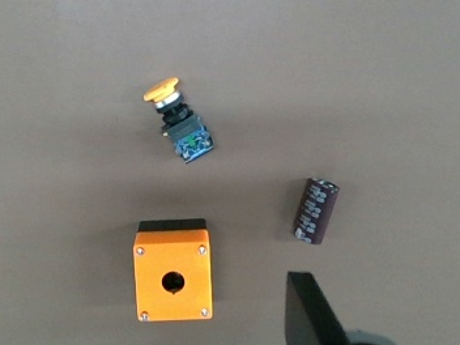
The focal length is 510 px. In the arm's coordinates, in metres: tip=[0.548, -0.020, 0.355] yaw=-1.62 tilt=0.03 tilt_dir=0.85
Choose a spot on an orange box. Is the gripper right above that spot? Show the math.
Orange box: at (170, 272)
Spot straight below the gripper: (169, 127)
Error right in the image ≈ 0.000 m
Error up in the image ≈ -0.141 m
Image right, in the arm's axes = (cos(yaw), sin(yaw)) = (cos(-1.62), sin(-1.62)) = (-0.049, -0.999)
Image up, in the arm's axes = (-sin(yaw), cos(yaw)) = (0.999, -0.049)
Move = error right × image right + error up × image up = 0.000 × (-0.049, -0.999) + (-0.141) × (0.999, -0.049) = (-0.141, 0.007) m
Goal = tip + move = (0.548, -0.020) + (-0.141, 0.007) = (0.407, -0.013) m
Length of the move = √((-0.141)² + 0.007²) = 0.141 m
Lined up (within 0.02 m)? 0.141 ≥ 0.02, so no
